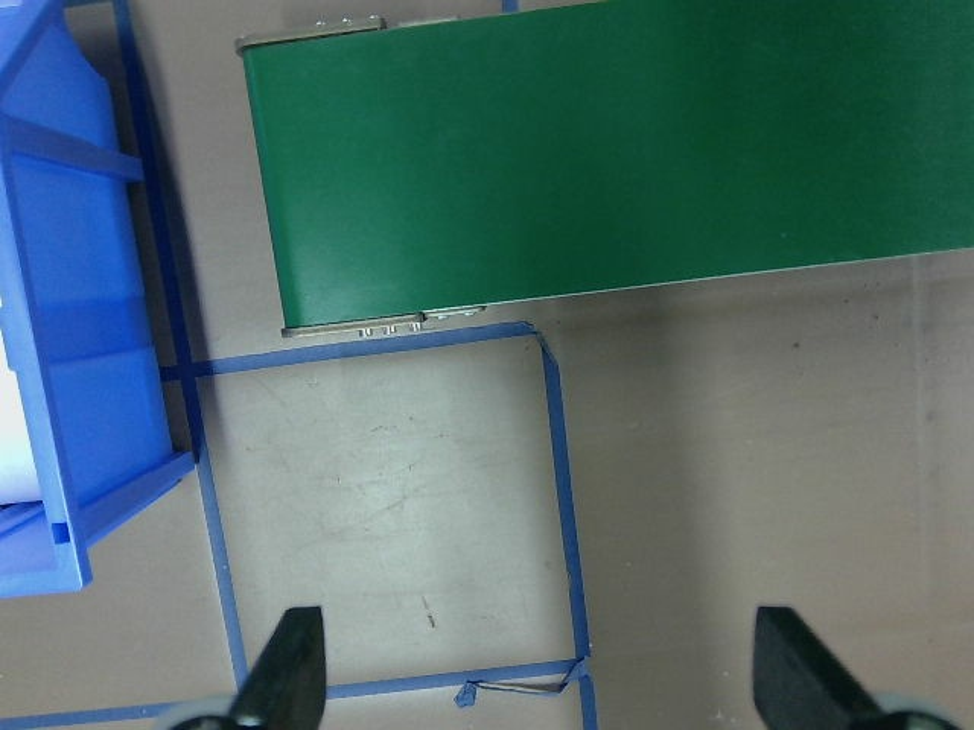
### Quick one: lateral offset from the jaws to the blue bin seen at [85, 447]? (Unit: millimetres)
227 mm left

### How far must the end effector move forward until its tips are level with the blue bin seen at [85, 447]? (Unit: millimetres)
210 mm

